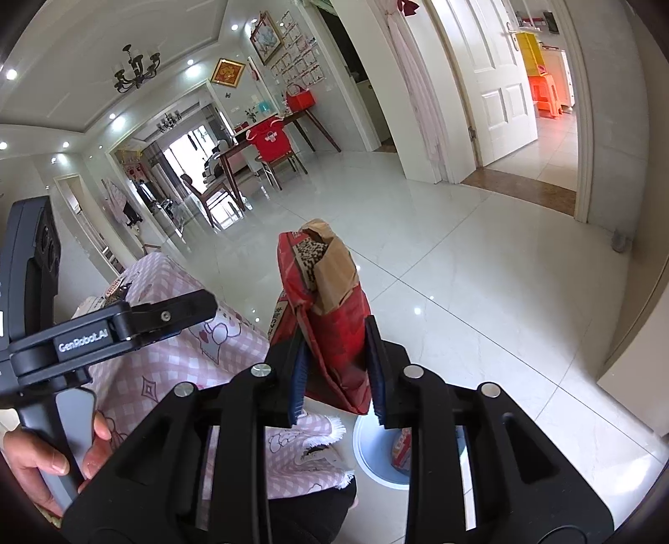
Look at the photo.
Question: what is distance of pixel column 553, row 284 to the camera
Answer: Maybe 2.3 feet.

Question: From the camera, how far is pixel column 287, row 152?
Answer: Estimated at 8.7 feet.

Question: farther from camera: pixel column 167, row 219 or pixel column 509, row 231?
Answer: Pixel column 167, row 219 is further.

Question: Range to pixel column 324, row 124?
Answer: About 9.6 feet from the camera.

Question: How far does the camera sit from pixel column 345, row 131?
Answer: That's 8.8 feet.

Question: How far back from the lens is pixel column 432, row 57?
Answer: Roughly 3.4 feet from the viewpoint.

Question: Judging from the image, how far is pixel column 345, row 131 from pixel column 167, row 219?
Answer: About 11.9 feet, straight-line.

